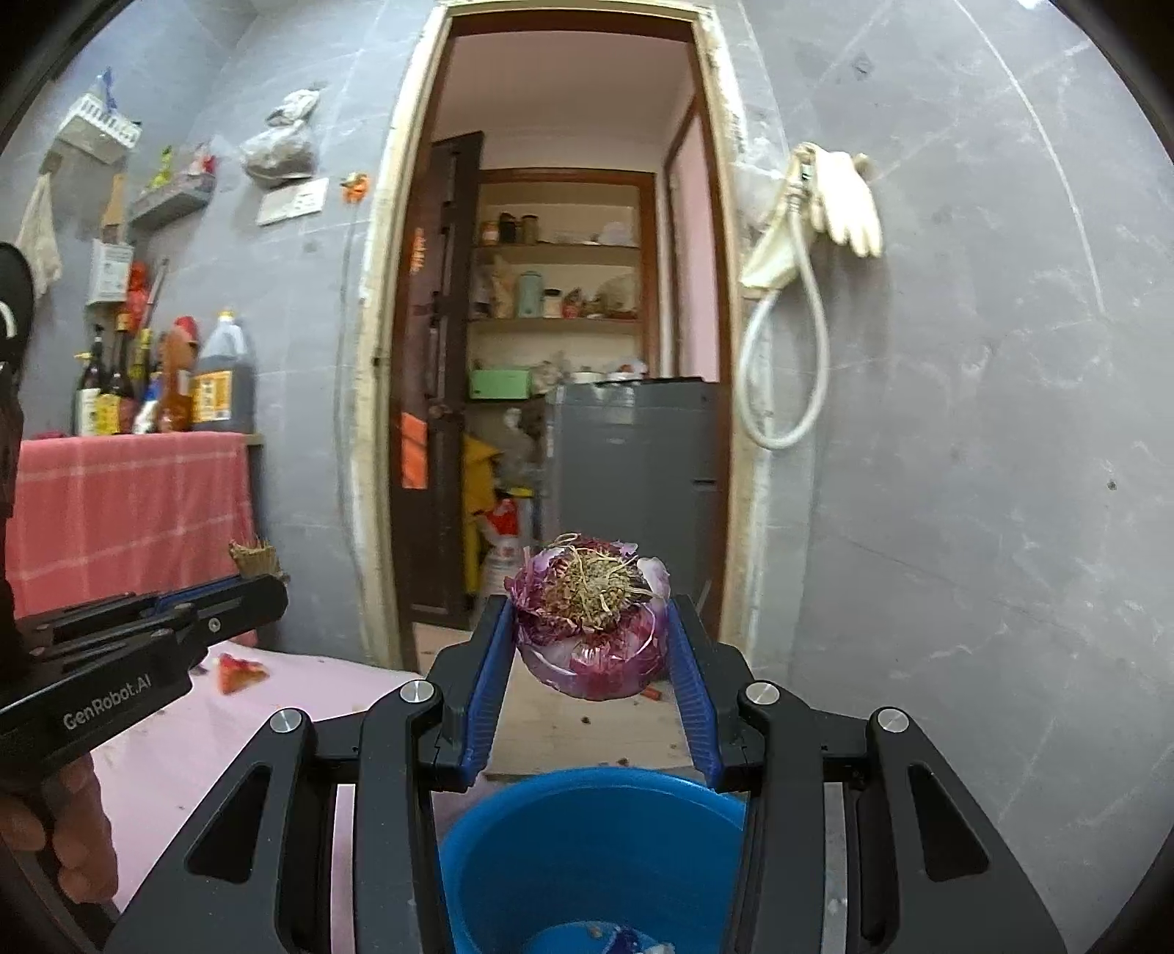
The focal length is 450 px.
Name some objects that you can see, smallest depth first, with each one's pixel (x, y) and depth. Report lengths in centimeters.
- red vegetable scrap: [234, 674]; 29.1 cm
- white rubber glove: [843, 207]; 47.7 cm
- plastic jug: [223, 379]; 62.1 cm
- white rubber glove: [772, 263]; 62.7 cm
- white hose: [817, 399]; 67.5 cm
- gray refrigerator: [636, 462]; 115.2 cm
- brown wooden door: [431, 370]; 151.9 cm
- green box: [484, 383]; 181.9 cm

